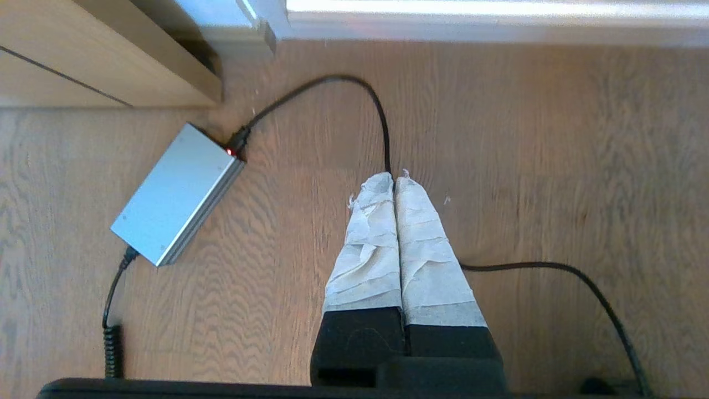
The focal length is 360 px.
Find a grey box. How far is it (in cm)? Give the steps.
Location: (195, 170)
Opposite edges: (138, 250), (215, 143)
Size in pixels = √((215 - 138)² + (250 - 143)²) = 132 px
Physical size ≈ 21.4 cm
Depth = focal length × physical size / size in pixels = 360 × 21.4 / 132 = 58.4 cm
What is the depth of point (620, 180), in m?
0.592
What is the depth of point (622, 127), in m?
0.594
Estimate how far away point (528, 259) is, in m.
0.596
